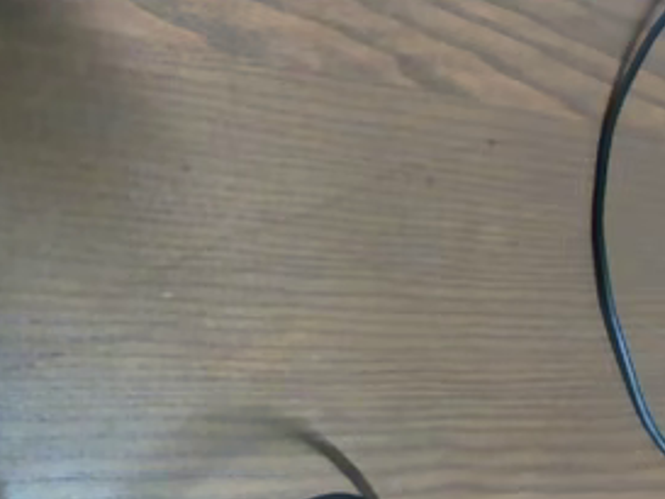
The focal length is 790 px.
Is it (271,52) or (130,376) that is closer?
(130,376)

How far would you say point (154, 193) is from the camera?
0.829 feet

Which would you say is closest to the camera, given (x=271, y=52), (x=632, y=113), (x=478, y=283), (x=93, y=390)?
(x=93, y=390)

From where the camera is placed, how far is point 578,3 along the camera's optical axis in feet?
1.220

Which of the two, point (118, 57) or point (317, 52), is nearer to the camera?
point (118, 57)

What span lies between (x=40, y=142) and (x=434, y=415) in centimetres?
17.4

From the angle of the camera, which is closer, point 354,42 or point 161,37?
point 161,37

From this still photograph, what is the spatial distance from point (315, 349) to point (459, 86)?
0.126 meters

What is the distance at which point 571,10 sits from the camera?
36.8cm

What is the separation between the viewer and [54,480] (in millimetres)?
226

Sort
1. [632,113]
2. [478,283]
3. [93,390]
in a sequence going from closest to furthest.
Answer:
[93,390] < [478,283] < [632,113]

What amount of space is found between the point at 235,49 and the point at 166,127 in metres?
0.039

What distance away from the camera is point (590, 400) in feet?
1.155

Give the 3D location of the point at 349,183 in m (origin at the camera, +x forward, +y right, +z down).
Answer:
(0.294, 0.006, -0.024)

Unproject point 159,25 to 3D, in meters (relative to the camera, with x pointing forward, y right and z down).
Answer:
(0.259, -0.057, -0.073)

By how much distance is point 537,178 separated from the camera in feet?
1.137

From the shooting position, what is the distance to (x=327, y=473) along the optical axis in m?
0.277

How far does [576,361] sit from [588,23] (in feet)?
0.510

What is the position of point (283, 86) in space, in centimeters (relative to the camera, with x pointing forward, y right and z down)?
(28.2, -1.8, -5.7)

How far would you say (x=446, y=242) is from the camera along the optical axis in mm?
316

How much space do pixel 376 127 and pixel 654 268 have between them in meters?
0.168

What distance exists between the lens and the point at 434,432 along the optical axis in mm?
304
